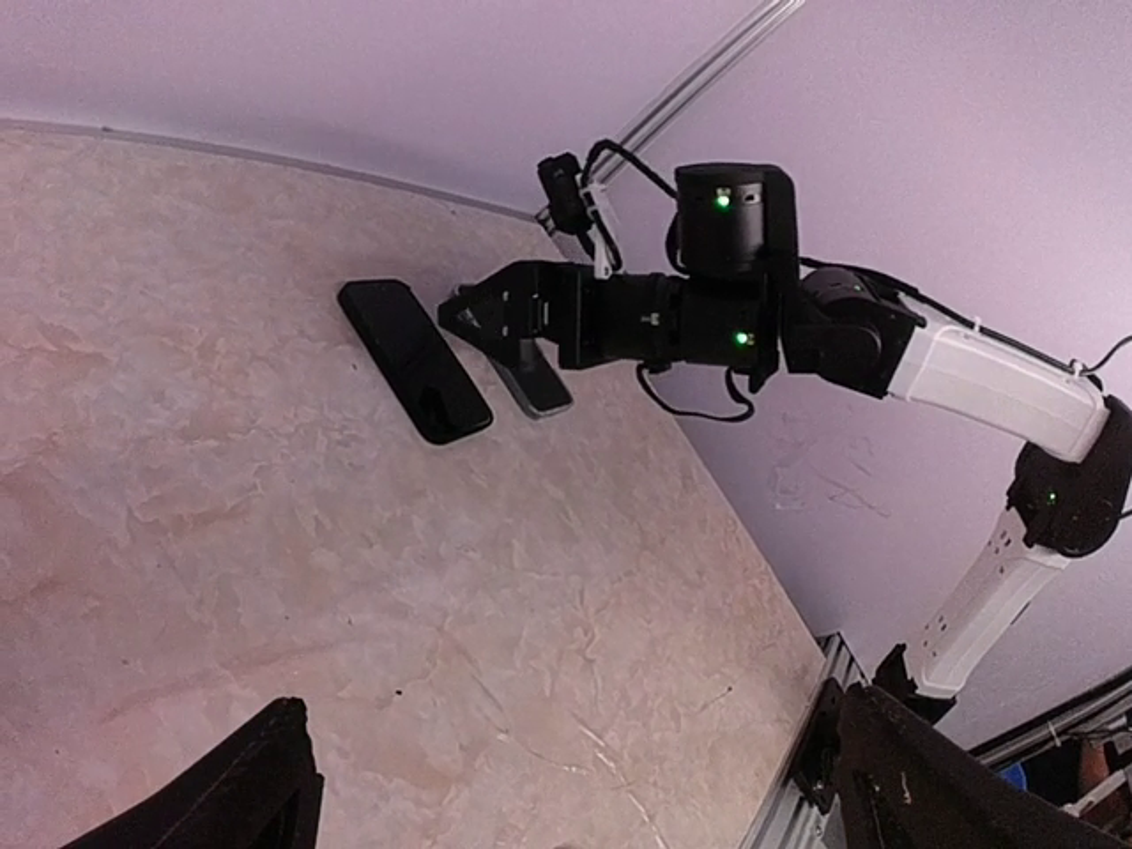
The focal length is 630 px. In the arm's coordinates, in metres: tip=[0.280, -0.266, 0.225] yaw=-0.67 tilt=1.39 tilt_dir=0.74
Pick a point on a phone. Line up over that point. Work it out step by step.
Phone: at (402, 340)
Spot straight below the gripper: (231, 840)
Gap right in the picture ≈ 0.005 m
Gap up in the picture ≈ 0.361 m
Picture right, in the arm's axes = (cos(yaw), sin(yaw)) = (cos(-0.67), sin(-0.67)) = (0.784, -0.621)
Picture up, in the arm's axes = (-sin(yaw), cos(yaw)) = (0.621, 0.784)
Move = gap right · picture right + gap up · picture up = 0.005 · (0.784, -0.621) + 0.361 · (0.621, 0.784) = (0.228, 0.280) m
Target = tip + move = (0.280, -0.266) + (0.228, 0.280) = (0.508, 0.014) m
Length of the move = √(0.228² + 0.280²) = 0.361 m
Already lined up (within 0.02 m)? 0.361 ≥ 0.02, so no
